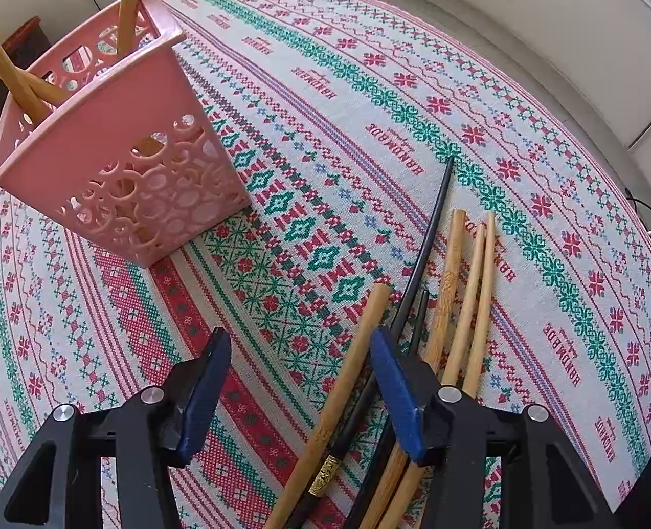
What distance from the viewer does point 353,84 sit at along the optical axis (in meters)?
0.177

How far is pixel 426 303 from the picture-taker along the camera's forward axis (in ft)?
0.437

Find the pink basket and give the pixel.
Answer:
[118,163]

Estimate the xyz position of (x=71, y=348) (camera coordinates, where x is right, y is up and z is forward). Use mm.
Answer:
(-144, -50, 133)

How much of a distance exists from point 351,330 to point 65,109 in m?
0.131

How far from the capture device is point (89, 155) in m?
0.071

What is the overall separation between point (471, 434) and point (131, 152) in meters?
0.125

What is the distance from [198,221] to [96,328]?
0.086 metres

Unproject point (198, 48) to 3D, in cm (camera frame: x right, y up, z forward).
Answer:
(-10.2, 18.0, 20.2)

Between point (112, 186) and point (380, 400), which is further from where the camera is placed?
point (380, 400)

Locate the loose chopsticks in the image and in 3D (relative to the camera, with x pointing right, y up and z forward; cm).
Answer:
[441, 326], at (5.0, -2.6, 12.8)

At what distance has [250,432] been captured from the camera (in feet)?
0.399

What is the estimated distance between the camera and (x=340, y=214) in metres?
0.150

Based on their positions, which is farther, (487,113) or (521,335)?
(487,113)

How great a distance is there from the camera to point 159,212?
11.7 cm

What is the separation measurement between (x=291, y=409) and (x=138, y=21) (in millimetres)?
177

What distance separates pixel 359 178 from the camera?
15.6cm

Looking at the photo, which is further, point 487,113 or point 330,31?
point 330,31

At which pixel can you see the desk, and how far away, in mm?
(557,209), 147 mm

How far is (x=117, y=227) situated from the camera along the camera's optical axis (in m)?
0.108
